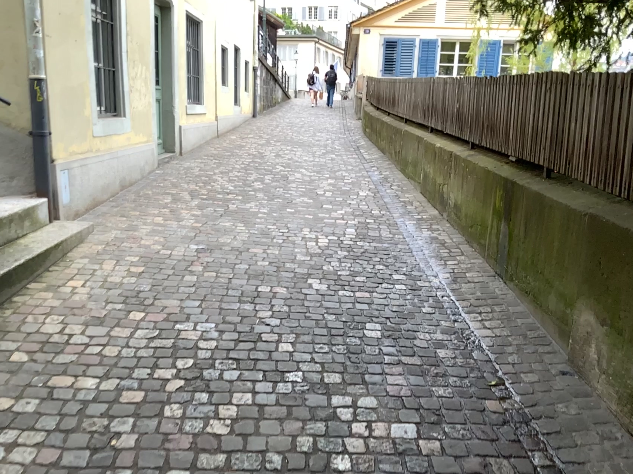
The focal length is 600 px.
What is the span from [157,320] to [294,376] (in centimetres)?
93

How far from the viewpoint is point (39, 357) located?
2.77m

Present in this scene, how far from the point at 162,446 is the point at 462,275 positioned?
270 cm

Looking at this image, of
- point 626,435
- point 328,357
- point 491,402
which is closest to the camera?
point 626,435

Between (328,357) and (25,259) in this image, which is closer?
(328,357)

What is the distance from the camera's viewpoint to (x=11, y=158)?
4509 millimetres

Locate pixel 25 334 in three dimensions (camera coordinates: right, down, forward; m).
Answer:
(-1.46, 0.49, 2.98)

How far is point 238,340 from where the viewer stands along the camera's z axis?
122 inches

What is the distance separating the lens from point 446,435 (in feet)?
7.88

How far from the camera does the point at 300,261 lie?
14.4 feet

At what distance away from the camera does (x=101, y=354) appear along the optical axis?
2.84 m

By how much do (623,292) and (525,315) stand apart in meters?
1.09

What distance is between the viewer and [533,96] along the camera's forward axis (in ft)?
12.9

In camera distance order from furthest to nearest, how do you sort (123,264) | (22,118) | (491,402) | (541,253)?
(22,118), (123,264), (541,253), (491,402)

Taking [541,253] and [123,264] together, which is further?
[123,264]

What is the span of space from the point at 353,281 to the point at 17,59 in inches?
120

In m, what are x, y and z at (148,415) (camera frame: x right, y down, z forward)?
(-0.67, 0.72, 2.39)

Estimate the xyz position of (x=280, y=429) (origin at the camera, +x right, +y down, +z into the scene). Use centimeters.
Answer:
(-14, 77, 236)

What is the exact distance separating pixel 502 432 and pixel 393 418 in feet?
1.47

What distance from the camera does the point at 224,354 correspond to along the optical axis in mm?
2932

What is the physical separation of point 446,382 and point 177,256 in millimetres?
2253

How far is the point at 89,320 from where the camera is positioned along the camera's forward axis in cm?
318

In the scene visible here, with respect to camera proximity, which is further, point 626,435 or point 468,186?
point 468,186
